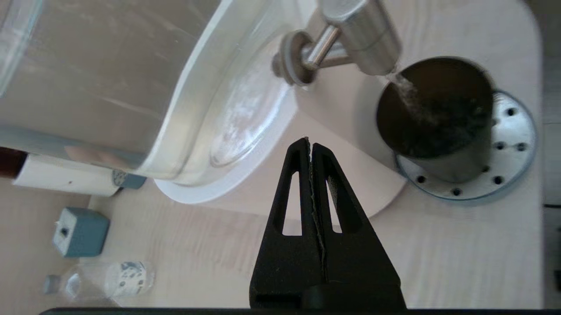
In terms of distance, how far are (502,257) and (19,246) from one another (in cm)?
121.9

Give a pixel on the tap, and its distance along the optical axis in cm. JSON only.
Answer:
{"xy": [363, 35], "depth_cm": 13.3}

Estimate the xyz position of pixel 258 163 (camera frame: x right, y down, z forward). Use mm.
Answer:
(-14, 2, 176)

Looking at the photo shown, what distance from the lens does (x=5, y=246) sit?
2.833ft

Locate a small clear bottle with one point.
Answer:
(105, 279)

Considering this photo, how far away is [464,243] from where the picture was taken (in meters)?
0.29

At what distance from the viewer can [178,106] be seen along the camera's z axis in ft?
0.52

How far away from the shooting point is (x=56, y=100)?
0.12 m

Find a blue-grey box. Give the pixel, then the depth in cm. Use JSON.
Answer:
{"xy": [81, 232], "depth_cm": 77.6}

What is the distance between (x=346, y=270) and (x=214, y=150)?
5.43 inches

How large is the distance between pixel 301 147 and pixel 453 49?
332 millimetres

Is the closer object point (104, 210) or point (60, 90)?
point (60, 90)

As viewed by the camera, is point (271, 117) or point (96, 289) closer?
point (271, 117)

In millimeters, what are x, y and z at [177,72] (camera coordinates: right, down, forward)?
(-56, -48, 153)

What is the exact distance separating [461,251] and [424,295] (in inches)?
2.44

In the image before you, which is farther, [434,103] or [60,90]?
[434,103]

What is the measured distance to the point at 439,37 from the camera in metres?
0.36

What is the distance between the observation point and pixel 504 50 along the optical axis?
31.0 cm

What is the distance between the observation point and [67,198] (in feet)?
3.25

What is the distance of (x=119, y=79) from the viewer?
0.448 feet

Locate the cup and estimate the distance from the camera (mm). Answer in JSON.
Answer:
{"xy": [438, 108], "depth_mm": 227}
